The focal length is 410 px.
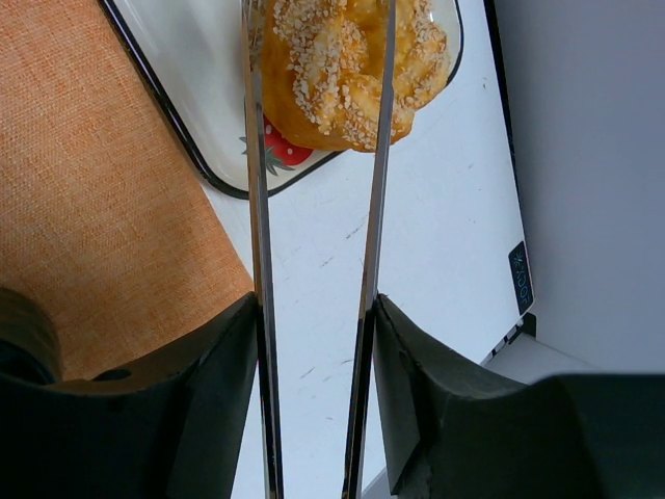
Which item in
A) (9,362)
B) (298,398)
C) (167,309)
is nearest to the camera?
(9,362)

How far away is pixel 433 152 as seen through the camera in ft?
1.30

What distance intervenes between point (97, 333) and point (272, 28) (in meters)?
0.21

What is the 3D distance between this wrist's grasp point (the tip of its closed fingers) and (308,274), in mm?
199

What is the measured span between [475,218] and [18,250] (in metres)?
0.41

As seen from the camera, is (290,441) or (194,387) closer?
(194,387)

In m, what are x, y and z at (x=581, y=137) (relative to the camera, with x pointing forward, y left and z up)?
(0.412, -0.254, 0.121)

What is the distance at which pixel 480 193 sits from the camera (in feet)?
1.49

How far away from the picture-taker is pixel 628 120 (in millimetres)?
370

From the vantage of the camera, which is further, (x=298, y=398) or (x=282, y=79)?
(x=298, y=398)

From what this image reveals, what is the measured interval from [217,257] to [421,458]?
22.0cm

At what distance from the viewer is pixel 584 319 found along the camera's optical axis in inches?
20.42

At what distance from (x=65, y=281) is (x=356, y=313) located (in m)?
0.24

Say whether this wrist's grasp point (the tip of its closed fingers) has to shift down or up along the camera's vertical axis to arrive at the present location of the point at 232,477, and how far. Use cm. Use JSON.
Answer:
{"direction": "down", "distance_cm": 4.4}

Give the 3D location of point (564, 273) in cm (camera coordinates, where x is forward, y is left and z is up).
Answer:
(51.2, -29.4, -2.3)

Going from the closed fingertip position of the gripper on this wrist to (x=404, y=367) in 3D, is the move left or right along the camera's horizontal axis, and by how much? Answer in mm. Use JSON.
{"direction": "right", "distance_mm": 21}

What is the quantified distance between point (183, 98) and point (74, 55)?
6.1cm

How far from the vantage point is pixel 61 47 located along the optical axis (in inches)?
8.07

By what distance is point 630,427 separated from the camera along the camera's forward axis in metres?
0.03

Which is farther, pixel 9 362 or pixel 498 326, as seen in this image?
pixel 498 326

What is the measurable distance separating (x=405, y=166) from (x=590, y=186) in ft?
0.70

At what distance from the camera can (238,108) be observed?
27.8 centimetres

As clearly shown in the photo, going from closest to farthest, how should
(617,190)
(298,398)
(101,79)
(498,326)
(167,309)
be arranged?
(101,79) < (167,309) < (298,398) < (617,190) < (498,326)

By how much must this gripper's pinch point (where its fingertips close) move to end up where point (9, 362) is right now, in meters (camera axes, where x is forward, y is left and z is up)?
(0.017, 0.128, -0.028)

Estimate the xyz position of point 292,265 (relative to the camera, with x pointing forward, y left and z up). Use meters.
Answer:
(0.337, 0.033, -0.008)

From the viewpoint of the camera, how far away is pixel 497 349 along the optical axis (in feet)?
1.90

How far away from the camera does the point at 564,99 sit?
40.7 cm
